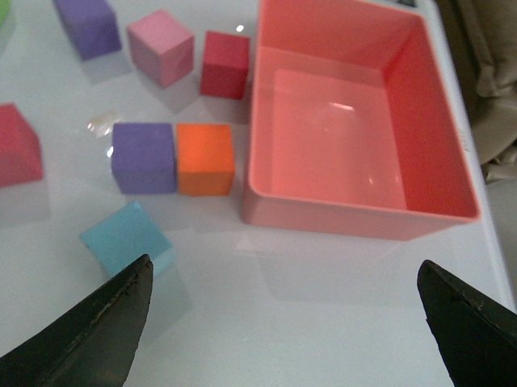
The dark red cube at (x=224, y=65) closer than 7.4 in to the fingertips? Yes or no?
No.
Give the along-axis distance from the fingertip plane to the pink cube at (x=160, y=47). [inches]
Around 13.6 in forward.
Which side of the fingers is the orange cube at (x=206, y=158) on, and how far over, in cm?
Just about 6.2 cm to the left.
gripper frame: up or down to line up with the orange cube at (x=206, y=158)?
Shift down.
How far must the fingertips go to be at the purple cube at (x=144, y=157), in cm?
approx 24.5 cm
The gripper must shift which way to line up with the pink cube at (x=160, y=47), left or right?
I'd say left.
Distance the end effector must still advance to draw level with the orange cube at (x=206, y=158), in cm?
Approx. 22.6 cm.
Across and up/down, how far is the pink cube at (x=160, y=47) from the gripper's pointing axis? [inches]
The alignment correction needed for the pink cube at (x=160, y=47) in the gripper's frame is 5.0 in to the left and 1.3 in up.
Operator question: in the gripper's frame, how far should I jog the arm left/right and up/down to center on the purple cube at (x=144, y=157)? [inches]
It's 4.7 in to the left and 2.0 in down in the gripper's frame.
